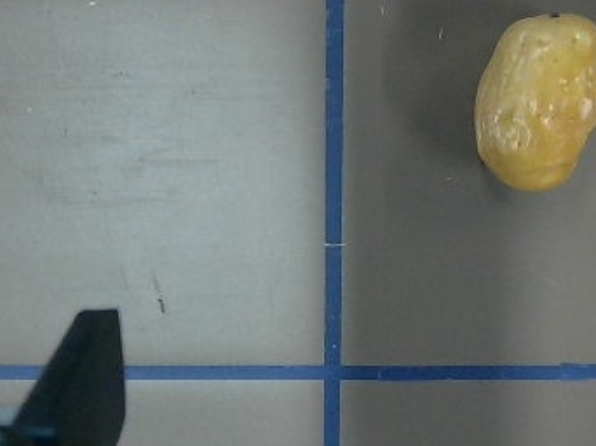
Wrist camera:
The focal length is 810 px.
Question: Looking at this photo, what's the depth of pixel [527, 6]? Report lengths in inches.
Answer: Somewhere near 16.8 inches.

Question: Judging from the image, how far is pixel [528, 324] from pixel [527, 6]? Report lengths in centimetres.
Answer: Roughly 18.2 centimetres.

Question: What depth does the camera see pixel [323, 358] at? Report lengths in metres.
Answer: Estimated at 0.479 metres.

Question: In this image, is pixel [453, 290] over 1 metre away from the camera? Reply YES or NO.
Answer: NO

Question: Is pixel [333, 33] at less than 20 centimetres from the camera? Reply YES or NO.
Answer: NO

